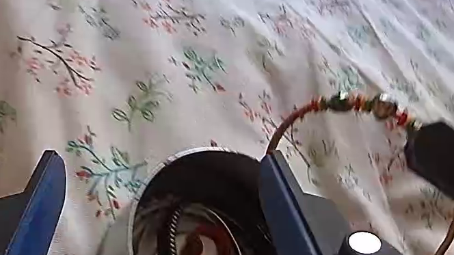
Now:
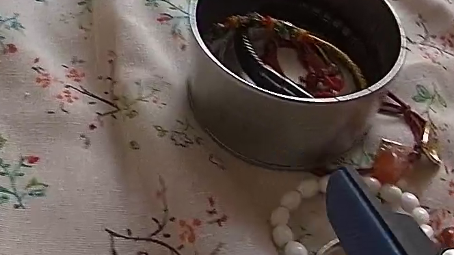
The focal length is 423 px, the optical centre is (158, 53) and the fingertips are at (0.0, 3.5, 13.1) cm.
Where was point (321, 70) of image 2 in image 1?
out of view
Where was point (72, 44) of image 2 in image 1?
out of view
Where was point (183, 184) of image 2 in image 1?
out of view
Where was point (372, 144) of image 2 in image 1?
out of view
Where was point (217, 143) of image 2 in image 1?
out of view
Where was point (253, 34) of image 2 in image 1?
[180, 225]
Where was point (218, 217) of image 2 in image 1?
out of view
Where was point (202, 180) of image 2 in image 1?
out of view
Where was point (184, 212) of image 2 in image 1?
out of view
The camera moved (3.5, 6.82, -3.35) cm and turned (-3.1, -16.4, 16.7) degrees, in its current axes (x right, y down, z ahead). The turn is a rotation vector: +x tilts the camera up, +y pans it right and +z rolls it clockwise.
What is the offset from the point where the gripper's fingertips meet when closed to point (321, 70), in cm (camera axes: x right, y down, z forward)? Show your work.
In image 1: out of view, so can't triangulate
Estimated depth ≈ 19.5 cm
Right of the camera ≈ 7.9 cm
Down from the camera ≈ 0.8 cm
From the fingertips = (right, down, depth) − fingertips = (7.9, 0.8, 19.5) − (0.0, 3.5, 13.1) = (7.9, -2.7, 6.4) cm
Would the fingertips close on that exact spot? no
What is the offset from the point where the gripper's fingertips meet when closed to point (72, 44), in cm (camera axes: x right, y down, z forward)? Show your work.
In image 1: out of view, so can't triangulate
Estimated depth ≈ 24.7 cm
Right of the camera = (x − centre x) × depth / focal length = (72 − 158) × 24.7 / 423 = -5.0 cm
Down from the camera = (y − centre y) × depth / focal length = (44 − 53) × 24.7 / 423 = -0.5 cm
From the fingertips = (right, down, depth) − fingertips = (-5.0, -0.5, 24.7) − (0.0, 3.5, 13.1) = (-5.0, -4.0, 11.6) cm
Would the fingertips close on that exact spot? no
